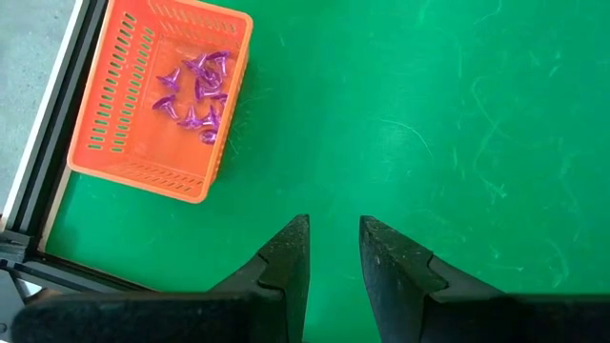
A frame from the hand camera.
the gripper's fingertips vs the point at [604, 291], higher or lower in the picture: Higher
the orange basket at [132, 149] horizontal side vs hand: Left
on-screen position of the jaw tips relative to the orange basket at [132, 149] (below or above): Below
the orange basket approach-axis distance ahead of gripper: 0.183 m
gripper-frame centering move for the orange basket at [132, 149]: Left by 0.177 m and down by 0.021 m
